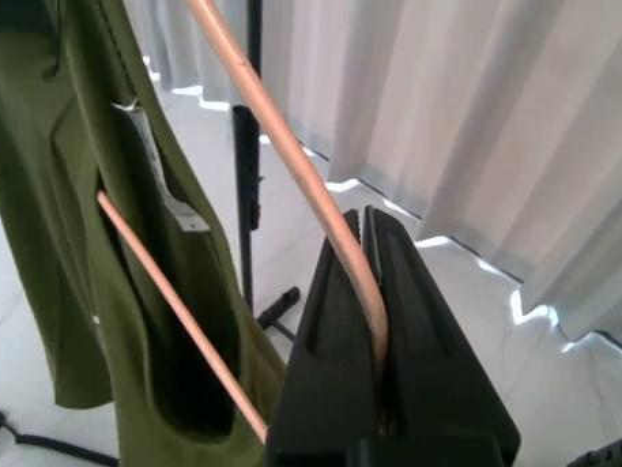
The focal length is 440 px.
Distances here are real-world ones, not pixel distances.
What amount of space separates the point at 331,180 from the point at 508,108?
690mm

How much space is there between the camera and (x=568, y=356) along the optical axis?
129.8cm

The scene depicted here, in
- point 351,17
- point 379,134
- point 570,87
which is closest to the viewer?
point 570,87

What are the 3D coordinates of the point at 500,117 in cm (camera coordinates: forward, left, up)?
(119.7, -52.3, 32.0)

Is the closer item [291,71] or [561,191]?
[561,191]

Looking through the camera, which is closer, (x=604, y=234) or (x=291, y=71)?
(x=604, y=234)

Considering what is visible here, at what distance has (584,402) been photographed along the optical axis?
1.21 metres

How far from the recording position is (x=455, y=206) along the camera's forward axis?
1447 millimetres

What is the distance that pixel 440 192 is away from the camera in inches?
55.26

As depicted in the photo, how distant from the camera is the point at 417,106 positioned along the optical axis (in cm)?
137.5

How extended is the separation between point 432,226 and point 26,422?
1.28 m

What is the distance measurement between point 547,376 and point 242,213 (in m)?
1.01

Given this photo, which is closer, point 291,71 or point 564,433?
point 564,433

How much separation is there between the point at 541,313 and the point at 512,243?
241 millimetres

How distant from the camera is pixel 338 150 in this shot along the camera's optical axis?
5.234 feet

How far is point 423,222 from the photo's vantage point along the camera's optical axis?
1504mm

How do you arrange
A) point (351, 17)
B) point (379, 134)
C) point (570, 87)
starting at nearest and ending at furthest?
point (570, 87) < point (351, 17) < point (379, 134)

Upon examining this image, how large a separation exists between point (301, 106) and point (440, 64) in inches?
25.19

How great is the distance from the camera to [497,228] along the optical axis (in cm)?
141.1

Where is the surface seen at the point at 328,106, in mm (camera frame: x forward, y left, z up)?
(1632, -66, 469)

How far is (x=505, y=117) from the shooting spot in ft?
3.92

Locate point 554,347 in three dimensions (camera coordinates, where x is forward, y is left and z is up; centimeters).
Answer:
(131.3, -74.4, -34.9)

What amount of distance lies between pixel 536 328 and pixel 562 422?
28.5 cm
